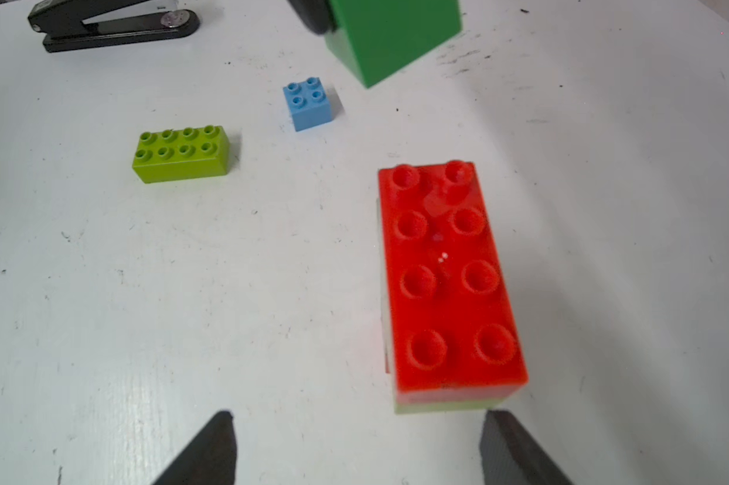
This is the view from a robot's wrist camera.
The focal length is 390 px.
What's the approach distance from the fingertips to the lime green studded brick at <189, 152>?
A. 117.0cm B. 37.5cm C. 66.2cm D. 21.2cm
D. 21.2cm
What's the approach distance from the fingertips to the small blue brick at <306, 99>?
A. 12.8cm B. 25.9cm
B. 25.9cm
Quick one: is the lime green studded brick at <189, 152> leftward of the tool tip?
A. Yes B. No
A. Yes
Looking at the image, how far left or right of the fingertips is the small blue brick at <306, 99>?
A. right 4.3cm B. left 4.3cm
B. left 4.3cm
